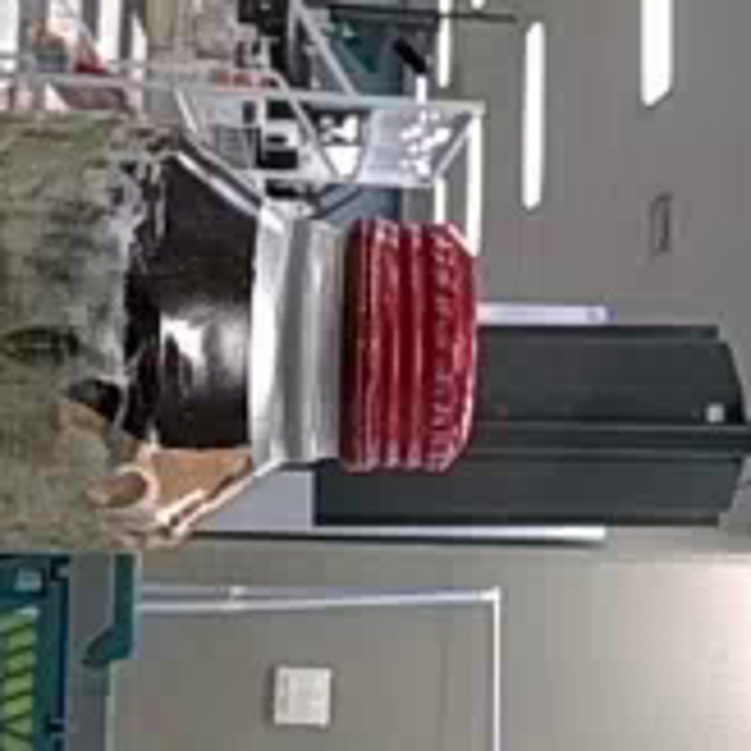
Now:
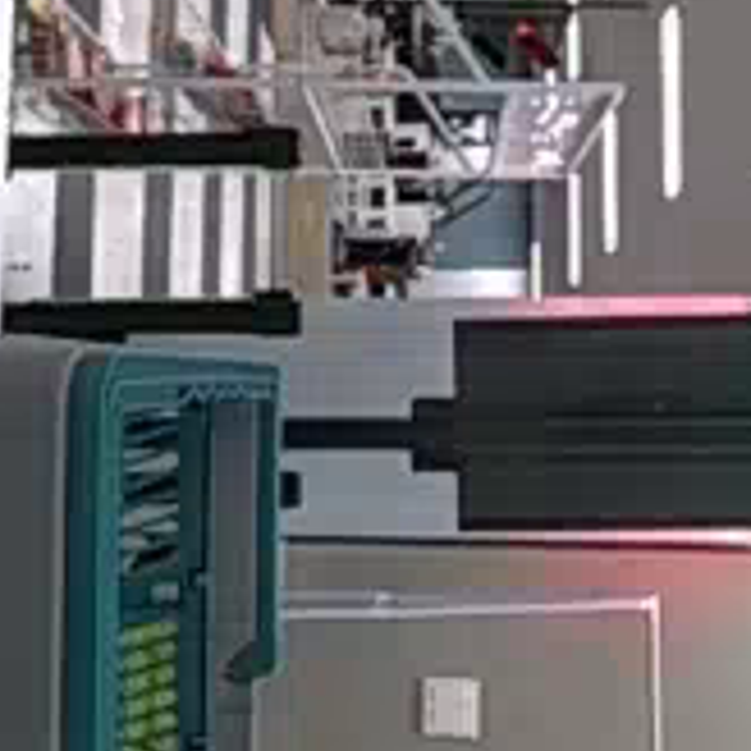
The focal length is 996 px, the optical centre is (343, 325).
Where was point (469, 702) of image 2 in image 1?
[320, 691]
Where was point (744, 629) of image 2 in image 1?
[577, 619]
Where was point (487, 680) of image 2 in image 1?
[338, 669]
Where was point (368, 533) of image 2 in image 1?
[226, 527]
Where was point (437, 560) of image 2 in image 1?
[289, 555]
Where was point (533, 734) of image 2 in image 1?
[379, 721]
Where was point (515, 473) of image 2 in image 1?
[367, 472]
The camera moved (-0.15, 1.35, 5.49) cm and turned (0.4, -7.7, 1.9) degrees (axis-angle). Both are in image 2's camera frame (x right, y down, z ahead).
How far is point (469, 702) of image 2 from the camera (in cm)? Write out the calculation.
In image 1: (320, 691)
Lens distortion: small
Without the rotation = (320, 691) rotated by (-0.4, 7.7, -1.9) degrees = (467, 700)
Shift in x = 467 − 469 = -2 px, too small to triangulate
Estimated depth ≈ 219.4 cm
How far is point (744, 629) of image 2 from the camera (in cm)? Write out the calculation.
In image 1: (577, 619)
Lens distortion: small
Without the rotation = (577, 619) rotated by (-0.4, 7.7, -1.9) degrees = (735, 629)
Shift in x = 735 − 744 = -9 px, too small to triangulate
Estimated depth ≈ 214.1 cm
